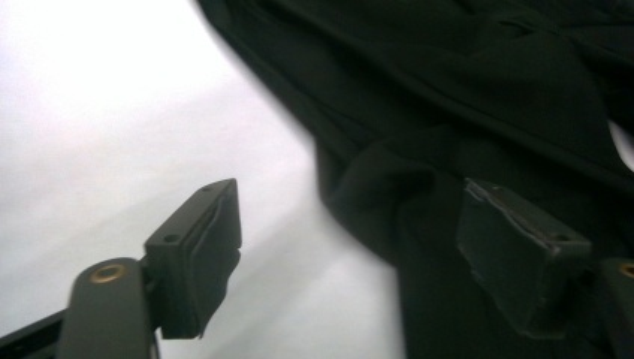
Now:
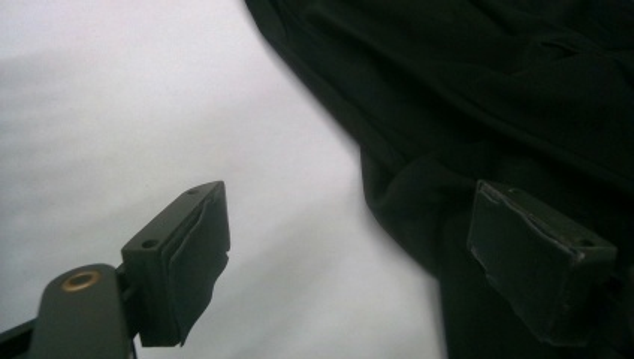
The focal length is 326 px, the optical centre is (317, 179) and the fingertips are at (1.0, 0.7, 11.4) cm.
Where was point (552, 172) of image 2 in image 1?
[511, 153]
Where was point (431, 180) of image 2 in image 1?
[383, 167]
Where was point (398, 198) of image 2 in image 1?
[352, 188]
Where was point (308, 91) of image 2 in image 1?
[259, 81]
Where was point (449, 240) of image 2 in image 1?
[406, 228]
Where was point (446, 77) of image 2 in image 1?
[403, 59]
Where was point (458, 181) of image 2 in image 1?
[409, 167]
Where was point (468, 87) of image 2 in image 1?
[426, 69]
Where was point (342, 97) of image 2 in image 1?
[294, 86]
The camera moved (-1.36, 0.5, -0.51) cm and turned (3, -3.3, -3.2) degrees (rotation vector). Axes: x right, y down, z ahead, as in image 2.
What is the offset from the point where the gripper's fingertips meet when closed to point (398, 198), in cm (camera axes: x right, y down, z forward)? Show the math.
In image 1: (352, 188)
Lens distortion: small
With the camera's turn undone = (352, 188) rotated by (-3, 3.3, 3.2) degrees = (370, 208)
Disparity in x = 370 - 398 = -28 px
Pixels from centre = 370 - 317 = 53 px
Depth = (focal length * move right - pixels from centre * move ahead) / disparity = (326 * (-1.36) - 53 * (-0.51)) / (-28) = (-443.36 - (-27.03)) / (-28) = -416.33 / (-28) = 14.9 cm
Right of the camera = (x - centre x) * depth / focal length = (398 - 317) * 14.9 / 326 = 3.7 cm
Down from the camera = (y - centre y) * depth / focal length = (198 - 179) * 14.9 / 326 = 0.9 cm
Offset = (right, down, depth) - fingertips = (3.7, 0.9, 14.9) - (1.0, 0.7, 11.4) = (2.7, 0.2, 3.5) cm
Between the fingers? no
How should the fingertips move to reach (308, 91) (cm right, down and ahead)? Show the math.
In image 1: (259, 81)
Lens distortion: small
With the camera's turn undone = (259, 81) rotated by (-3, 3.3, 3.2) degrees = (284, 98)
Disparity in x = 284 - 308 = -24 px
Pixels from centre = 284 - 317 = -33 px
Depth = (focal length * move right - pixels from centre * move ahead) / disparity = (326 * (-1.36) - (-33) * (-0.51)) / (-24) = (-443.36 - 16.83) / (-24) = -460.19 / (-24) = 19.2 cm
Right of the camera = (x - centre x) * depth / focal length = (308 - 317) * 19.2 / 326 = -0.5 cm
Down from the camera = (y - centre y) * depth / focal length = (91 - 179) * 19.2 / 326 = -5.2 cm
Offset = (right, down, depth) - fingertips = (-0.5, -5.2, 19.2) - (1.0, 0.7, 11.4) = (-1.5, -5.9, 7.8) cm
Between the fingers? no
